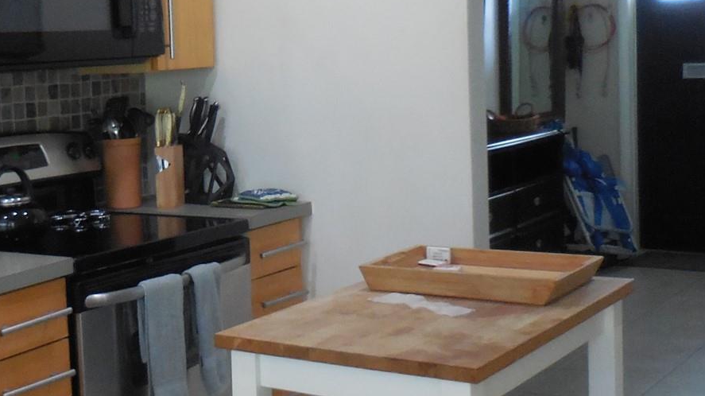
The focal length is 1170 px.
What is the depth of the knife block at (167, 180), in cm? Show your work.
Edges: (169, 144), (169, 209)
True size ≈ 20.8 cm
Size in pixels = 209 − 144 = 65 px
Distance = focal length × true size / size in pixels = 1170 × 20.8 / 65 = 374.4 cm
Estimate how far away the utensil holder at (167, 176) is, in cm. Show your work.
Edges: (168, 144), (169, 209)
True size ≈ 20.5 cm
Size in pixels = √((169 − 168)² + (209 − 144)²) = 65 px
Distance = focal length × true size / size in pixels = 1170 × 20.5 / 65 = 369.0 cm
